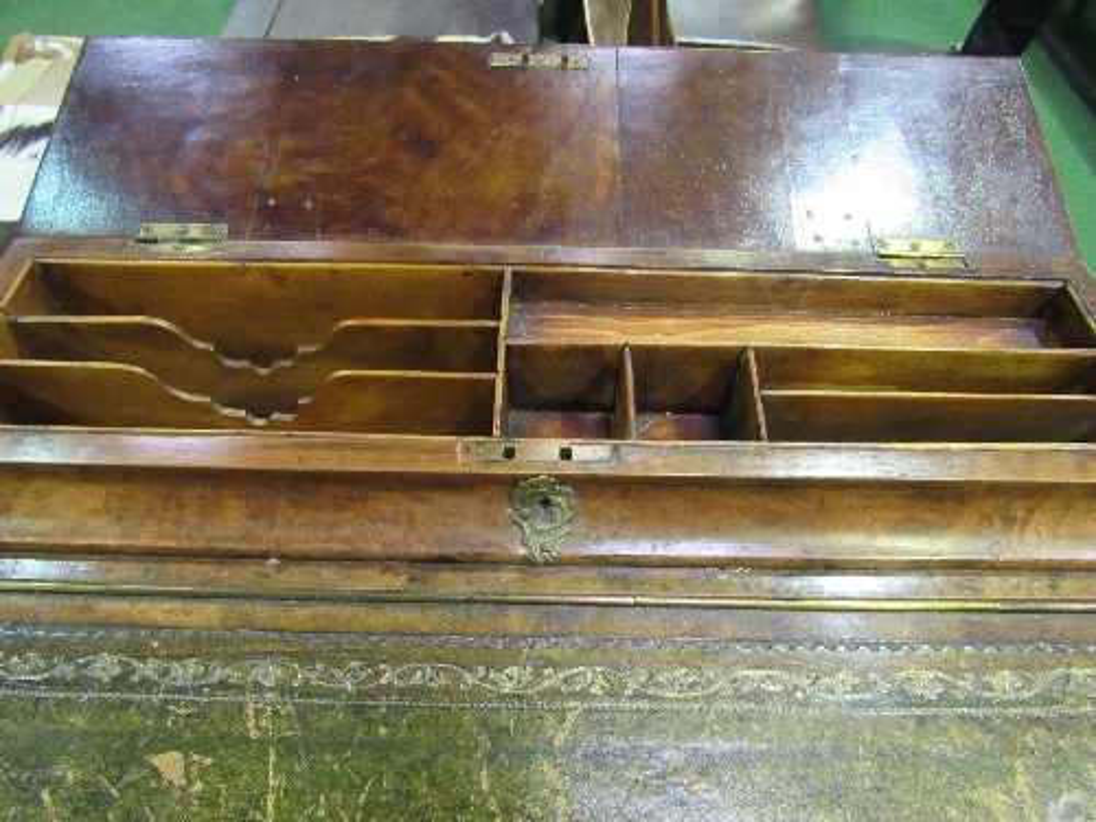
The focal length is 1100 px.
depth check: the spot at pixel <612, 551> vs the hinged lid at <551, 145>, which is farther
The more distant is the hinged lid at <551, 145>.
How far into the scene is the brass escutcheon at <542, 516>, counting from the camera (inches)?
19.7 inches or so.
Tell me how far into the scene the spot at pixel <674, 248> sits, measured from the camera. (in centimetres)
Depth: 58.5 centimetres.
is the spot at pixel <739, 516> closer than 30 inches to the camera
yep
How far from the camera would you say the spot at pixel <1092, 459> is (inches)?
19.2 inches or so.
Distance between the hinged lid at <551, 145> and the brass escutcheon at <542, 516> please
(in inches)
roughly 9.0 inches
